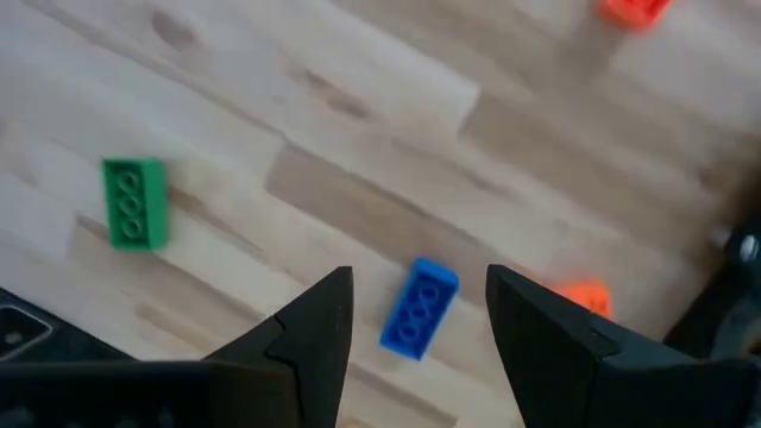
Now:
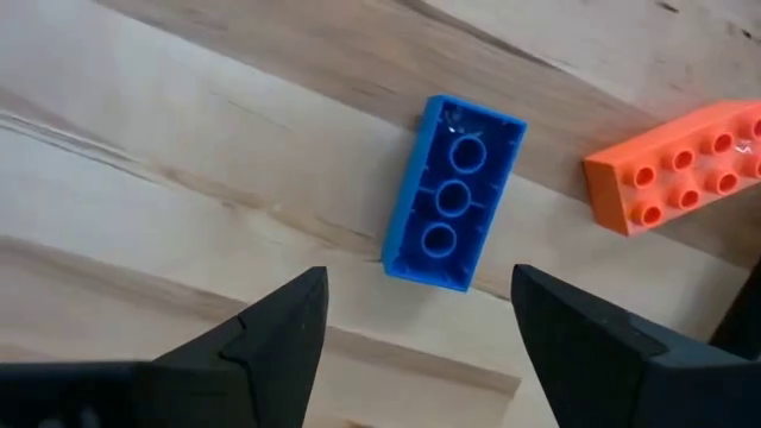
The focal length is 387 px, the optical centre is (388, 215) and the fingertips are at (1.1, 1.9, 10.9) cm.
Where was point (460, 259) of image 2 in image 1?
[419, 343]
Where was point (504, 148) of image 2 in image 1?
[448, 294]
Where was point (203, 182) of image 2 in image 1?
[300, 277]
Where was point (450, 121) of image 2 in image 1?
[422, 278]
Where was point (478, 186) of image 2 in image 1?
[432, 310]
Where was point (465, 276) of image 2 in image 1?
[419, 353]
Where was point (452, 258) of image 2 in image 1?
[415, 342]
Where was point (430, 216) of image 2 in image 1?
[405, 320]
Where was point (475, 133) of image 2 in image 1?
[433, 285]
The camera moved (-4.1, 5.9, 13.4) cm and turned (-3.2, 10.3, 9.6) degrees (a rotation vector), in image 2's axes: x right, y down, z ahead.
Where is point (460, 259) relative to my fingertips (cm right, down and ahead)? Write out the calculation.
In image 1: (419, 343)
Lens distortion: small
Corrected for the turn = (419, 343) rotated by (3.2, -10.3, -9.6) degrees = (368, 318)
Shift in x = 368 - 460 = -92 px
Pixels from centre = 368 - 388 = -20 px
Depth = (focal length * move right - pixels from centre * move ahead) / shift = (387 * (-4.1) - (-20) * 13.4) / (-92) = (-1586.7 - (-268)) / (-92) = -1318.7 / (-92) = 14.3 cm
Right of the camera = (x - centre x) * depth / focal length = (460 - 388) * 14.3 / 387 = 2.7 cm
Down from the camera = (y - centre y) * depth / focal length = (259 - 215) * 14.3 / 387 = 1.6 cm
Offset = (right, down, depth) - fingertips = (2.7, 1.6, 14.3) - (1.1, 1.9, 10.9) = (1.6, -0.3, 3.4) cm
Is that point where the fingertips would close? no
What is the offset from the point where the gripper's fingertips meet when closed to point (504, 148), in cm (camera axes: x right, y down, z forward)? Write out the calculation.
In image 1: (448, 294)
Lens distortion: small
Corrected for the turn = (448, 294) rotated by (3.2, -10.3, -9.6) degrees = (388, 266)
Shift in y = 266 - 148 = 118 px
Pixels from centre = 266 - 215 = 51 px
Depth = (focal length * move down - pixels from centre * move ahead) / shift = (387 * 5.9 - 51 * 13.4) / 118 = (2283.3 - 683.4) / 118 = 1599.9 / 118 = 13.6 cm
Right of the camera = (x - centre x) * depth / focal length = (504 - 388) * 13.6 / 387 = 4.1 cm
Down from the camera = (y - centre y) * depth / focal length = (148 - 215) * 13.6 / 387 = -2.4 cm
Offset = (right, down, depth) - fingertips = (4.1, -2.4, 13.6) - (1.1, 1.9, 10.9) = (3.0, -4.3, 2.7) cm
Is that point where the fingertips would close? no
